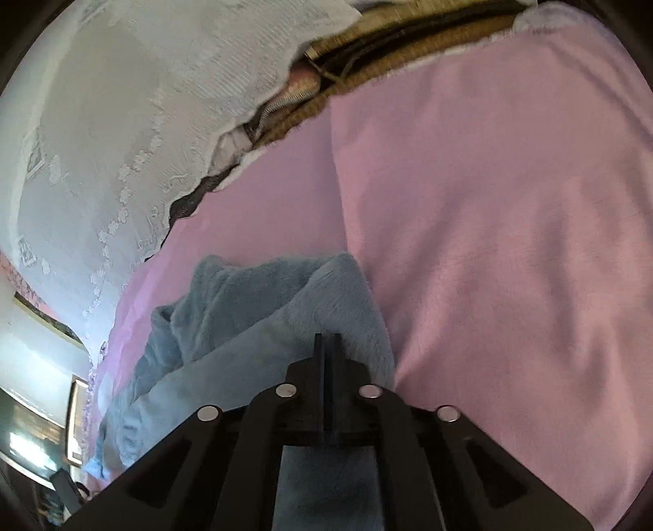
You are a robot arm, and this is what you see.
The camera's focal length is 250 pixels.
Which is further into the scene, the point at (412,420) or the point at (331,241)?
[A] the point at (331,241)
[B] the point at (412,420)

A

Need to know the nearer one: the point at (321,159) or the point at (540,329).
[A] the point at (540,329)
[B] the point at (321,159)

A

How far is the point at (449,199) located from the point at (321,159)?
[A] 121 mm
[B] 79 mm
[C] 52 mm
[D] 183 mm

A

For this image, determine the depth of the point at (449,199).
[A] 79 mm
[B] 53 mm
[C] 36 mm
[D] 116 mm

D

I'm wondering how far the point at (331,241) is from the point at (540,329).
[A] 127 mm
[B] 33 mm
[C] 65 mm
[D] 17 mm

A

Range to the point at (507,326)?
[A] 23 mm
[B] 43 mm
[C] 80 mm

C

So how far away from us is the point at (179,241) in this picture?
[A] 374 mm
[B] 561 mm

A

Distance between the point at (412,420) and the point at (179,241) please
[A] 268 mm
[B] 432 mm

B

